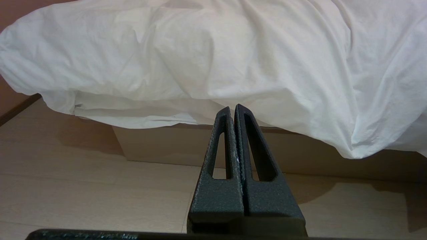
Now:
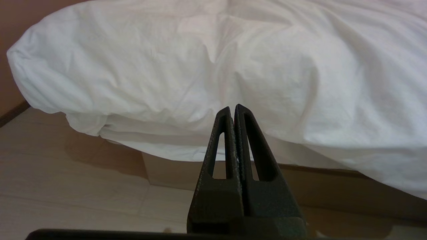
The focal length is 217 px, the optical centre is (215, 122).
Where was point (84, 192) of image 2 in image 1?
[72, 169]
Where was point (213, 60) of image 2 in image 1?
[140, 41]
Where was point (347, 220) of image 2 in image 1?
[295, 180]
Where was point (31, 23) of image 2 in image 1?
hidden
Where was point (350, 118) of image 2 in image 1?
[241, 75]
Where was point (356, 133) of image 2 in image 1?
[243, 86]
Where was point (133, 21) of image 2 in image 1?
[83, 17]
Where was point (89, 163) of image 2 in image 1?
[77, 146]
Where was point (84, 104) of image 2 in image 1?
[49, 83]
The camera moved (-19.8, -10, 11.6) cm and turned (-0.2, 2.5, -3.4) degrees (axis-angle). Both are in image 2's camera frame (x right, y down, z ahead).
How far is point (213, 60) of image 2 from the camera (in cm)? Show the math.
In image 1: (140, 41)
Lens distortion: small
With the camera's turn undone = (140, 41) rotated by (0.2, -2.5, 3.4) degrees = (134, 34)
Shift in x = 134 - 213 = -79 px
Pixels from centre = 134 - 215 = -81 px
Depth = (focal length * move right - pixels from centre * move ahead) / shift = (217 * (-19.8) - (-81) * 11.6) / (-79) = (-4296.6 - (-939.6)) / (-79) = -3357 / (-79) = 42.5 cm
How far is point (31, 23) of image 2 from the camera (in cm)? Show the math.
In image 1: hidden, so can't triangulate
Estimated depth ≈ 121.1 cm
